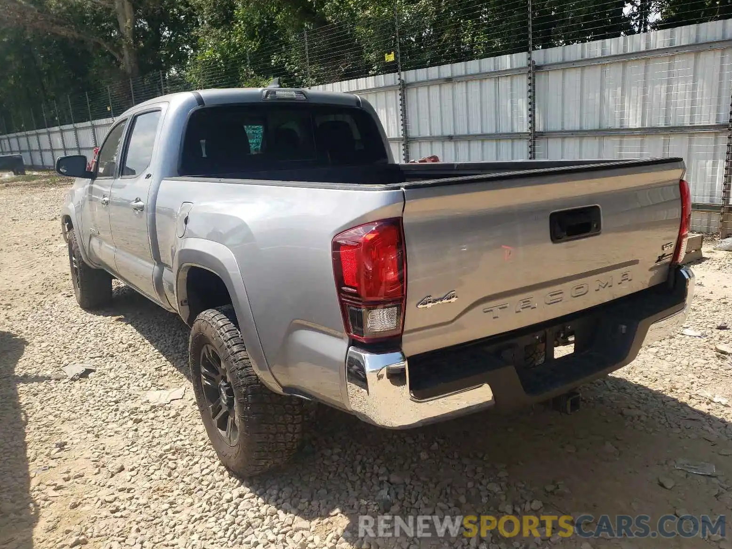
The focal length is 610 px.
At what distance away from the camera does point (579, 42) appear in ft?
33.0

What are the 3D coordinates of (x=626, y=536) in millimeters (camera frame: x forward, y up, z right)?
(2494, -1080, 1075)

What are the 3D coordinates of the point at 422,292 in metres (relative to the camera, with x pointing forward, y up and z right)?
(2.12, -0.06, 0.20)

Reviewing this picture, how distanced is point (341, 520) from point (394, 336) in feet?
3.54

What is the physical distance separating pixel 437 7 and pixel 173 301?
10524 millimetres

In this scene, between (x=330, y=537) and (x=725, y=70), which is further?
(x=725, y=70)

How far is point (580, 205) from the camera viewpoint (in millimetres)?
2499

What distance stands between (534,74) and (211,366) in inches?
277

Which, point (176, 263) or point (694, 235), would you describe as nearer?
point (176, 263)

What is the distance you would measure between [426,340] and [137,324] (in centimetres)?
408

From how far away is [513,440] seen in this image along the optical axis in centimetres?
322

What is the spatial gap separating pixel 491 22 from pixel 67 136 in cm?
2262

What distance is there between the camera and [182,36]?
29543 millimetres

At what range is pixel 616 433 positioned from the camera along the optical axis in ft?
10.7

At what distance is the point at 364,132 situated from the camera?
4.44m

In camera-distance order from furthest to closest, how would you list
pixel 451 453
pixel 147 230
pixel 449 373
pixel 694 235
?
pixel 694 235, pixel 147 230, pixel 451 453, pixel 449 373

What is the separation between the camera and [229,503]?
2879mm

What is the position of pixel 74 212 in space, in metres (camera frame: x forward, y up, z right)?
(5.60, 0.57, -2.68)

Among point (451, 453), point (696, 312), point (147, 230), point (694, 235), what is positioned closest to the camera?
point (451, 453)

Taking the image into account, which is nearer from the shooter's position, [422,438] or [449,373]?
[449,373]

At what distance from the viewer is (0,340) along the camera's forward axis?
17.6ft

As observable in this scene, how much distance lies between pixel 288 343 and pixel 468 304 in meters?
0.73

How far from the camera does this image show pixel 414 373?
2.21 metres
